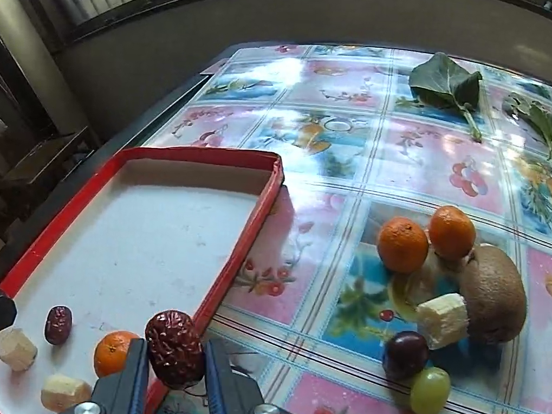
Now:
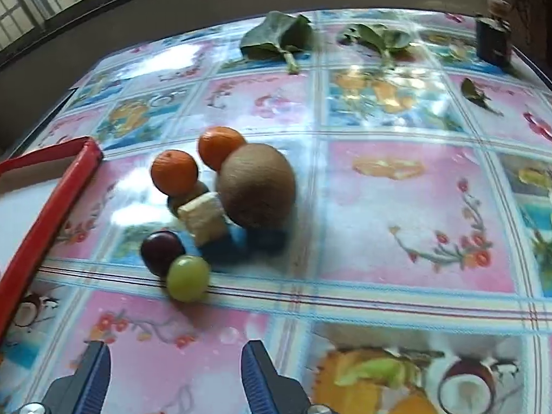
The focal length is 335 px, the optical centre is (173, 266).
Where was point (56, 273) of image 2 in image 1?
[244, 332]
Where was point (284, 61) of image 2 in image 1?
[462, 120]
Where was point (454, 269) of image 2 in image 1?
out of view
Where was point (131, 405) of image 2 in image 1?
out of view
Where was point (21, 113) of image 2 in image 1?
[111, 83]
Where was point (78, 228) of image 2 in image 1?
[268, 275]
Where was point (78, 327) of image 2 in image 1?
out of view
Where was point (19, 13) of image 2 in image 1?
out of view
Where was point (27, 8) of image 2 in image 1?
out of view
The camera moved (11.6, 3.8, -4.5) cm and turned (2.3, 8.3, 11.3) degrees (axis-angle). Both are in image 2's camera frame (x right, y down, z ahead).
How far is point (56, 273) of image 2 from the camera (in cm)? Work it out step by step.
In image 1: (244, 332)
Lens distortion: small
With the camera's turn undone = (244, 332) rotated by (-2.3, -8.3, -11.3) degrees = (208, 334)
Parallax in x = 208 - 56 = 152 px
Pixels from centre = 208 - 173 = 35 px
Depth = (focal length * move right - pixels from centre * move ahead) / parallax = (335 * 11.6 - 35 * (-4.5)) / 152 = (3886 - (-157.5)) / 152 = 4043.5 / 152 = 26.6 cm
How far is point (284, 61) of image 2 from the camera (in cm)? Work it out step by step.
In image 1: (462, 120)
Lens distortion: too large to triangulate
Depth by eye ≈ 34.0 cm
